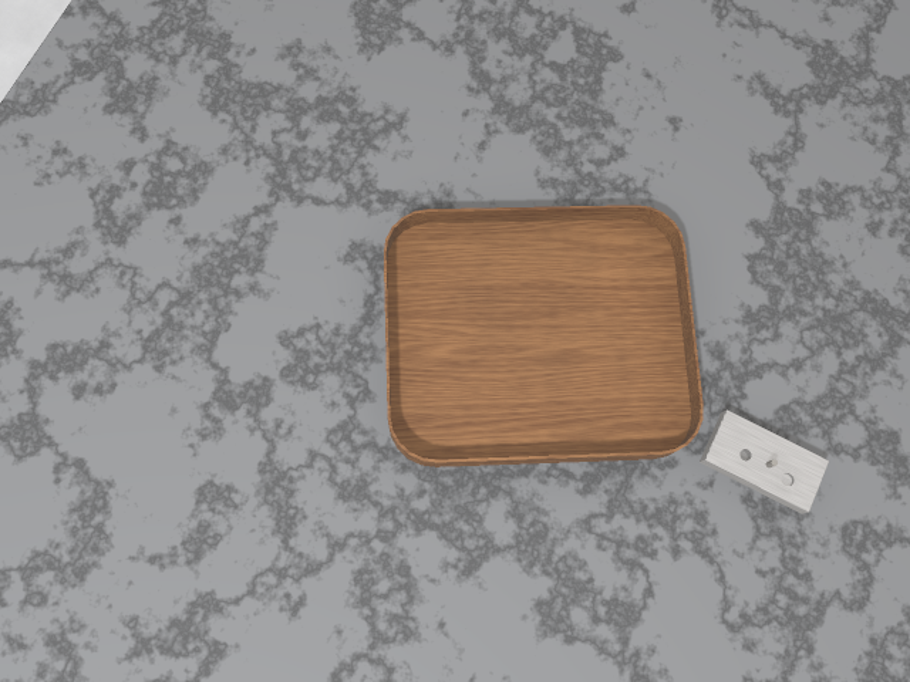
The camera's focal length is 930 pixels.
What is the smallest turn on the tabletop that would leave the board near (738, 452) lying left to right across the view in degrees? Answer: about 27 degrees
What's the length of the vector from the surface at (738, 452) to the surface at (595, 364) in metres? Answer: about 0.108 m
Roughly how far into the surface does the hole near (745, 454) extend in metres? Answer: about 0.007 m
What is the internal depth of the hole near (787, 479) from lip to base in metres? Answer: about 0.004 m
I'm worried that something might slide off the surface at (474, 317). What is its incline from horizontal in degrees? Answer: about 0 degrees
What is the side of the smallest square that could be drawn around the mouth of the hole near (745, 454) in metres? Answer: about 0.008 m
